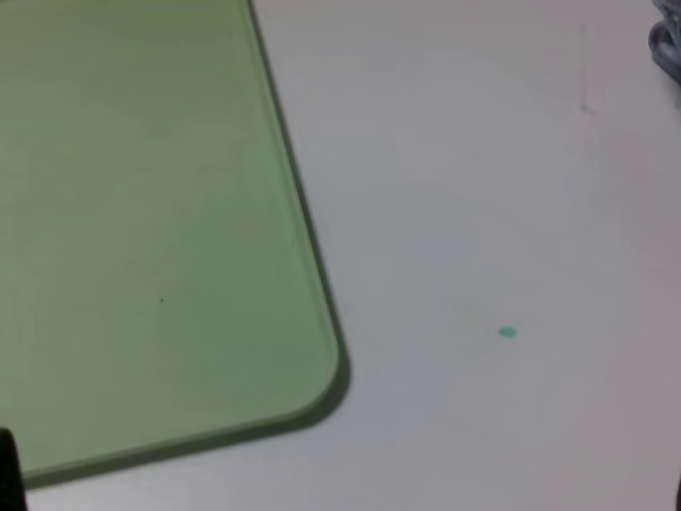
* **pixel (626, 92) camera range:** 517 mm
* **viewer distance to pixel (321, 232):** 457 mm
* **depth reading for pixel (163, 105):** 516 mm
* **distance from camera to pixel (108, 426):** 389 mm
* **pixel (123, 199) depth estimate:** 471 mm
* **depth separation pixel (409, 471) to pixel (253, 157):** 113 mm
